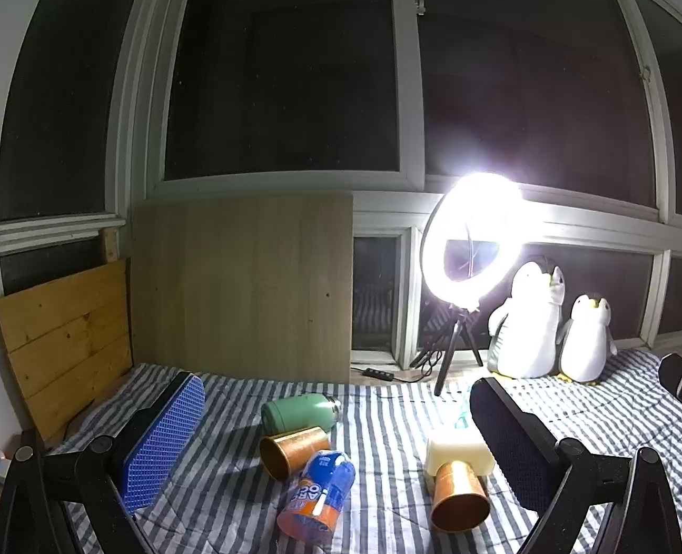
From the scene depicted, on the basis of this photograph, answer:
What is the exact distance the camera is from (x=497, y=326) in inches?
28.41

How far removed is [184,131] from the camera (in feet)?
2.348

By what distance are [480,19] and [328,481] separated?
3.557 ft

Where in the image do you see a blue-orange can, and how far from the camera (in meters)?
(317, 497), 0.306 meters

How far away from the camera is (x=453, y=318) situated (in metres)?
0.697

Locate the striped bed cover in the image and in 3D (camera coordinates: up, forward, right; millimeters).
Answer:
[388,542], at (-318, 289, 59)

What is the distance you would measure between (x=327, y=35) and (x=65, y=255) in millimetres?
821

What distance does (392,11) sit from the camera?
60.5cm

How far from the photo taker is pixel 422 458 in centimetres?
44.2

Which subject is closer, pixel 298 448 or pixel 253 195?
pixel 298 448

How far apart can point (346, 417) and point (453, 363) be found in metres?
0.360

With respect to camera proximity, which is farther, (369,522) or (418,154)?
(418,154)

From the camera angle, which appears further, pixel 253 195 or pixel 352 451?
pixel 253 195

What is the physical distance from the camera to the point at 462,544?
0.271 meters

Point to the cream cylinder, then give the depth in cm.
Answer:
[457,455], 37.9 cm

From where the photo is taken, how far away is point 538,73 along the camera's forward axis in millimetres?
647

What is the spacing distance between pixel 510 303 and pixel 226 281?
2.191ft

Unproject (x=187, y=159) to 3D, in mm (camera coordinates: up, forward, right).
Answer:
(302, 729, -395)

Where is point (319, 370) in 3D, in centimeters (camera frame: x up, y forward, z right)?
(-20.1, 67.7, -4.6)

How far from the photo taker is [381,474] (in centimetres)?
41.4

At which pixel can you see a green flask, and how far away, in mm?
(299, 412), 482 mm
